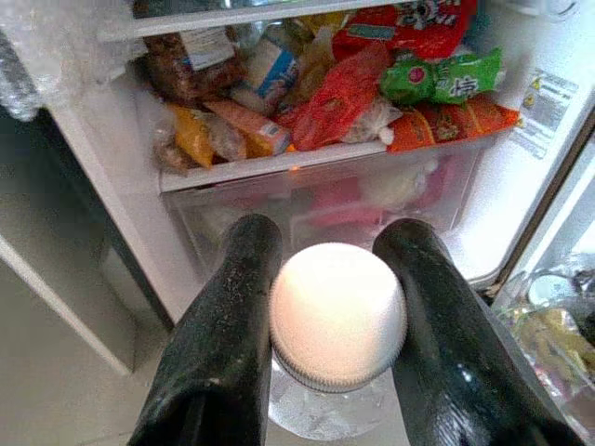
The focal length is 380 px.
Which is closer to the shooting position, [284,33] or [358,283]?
[358,283]

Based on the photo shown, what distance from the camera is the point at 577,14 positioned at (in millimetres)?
461

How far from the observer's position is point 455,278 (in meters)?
0.072

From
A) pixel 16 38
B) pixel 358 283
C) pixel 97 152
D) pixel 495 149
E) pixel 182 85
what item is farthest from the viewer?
pixel 495 149

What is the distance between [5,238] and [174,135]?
24.3 cm

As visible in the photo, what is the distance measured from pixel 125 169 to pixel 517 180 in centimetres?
58.9

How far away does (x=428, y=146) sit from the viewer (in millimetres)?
569

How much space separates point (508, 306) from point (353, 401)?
734 millimetres

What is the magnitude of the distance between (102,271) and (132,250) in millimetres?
230

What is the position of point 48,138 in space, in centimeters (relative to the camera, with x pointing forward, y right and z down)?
(34.4, -23.3, -7.4)

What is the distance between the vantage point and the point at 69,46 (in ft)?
1.098

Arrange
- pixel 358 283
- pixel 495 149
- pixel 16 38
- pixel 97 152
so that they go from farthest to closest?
pixel 495 149, pixel 97 152, pixel 16 38, pixel 358 283

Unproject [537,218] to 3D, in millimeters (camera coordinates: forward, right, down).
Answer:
(618, 387, -2)

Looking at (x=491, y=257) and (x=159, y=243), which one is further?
(x=491, y=257)

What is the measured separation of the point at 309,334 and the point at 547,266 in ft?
2.181

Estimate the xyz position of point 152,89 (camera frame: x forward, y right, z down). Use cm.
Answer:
(51.7, -20.7, -17.9)

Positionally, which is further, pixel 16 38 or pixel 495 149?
pixel 495 149

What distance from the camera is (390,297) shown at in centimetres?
7.6

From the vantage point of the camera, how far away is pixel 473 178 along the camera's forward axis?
27.74 inches

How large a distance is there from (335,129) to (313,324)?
0.514 meters

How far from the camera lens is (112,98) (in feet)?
1.369

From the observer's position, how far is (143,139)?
1.627ft

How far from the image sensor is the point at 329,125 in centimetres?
56.1
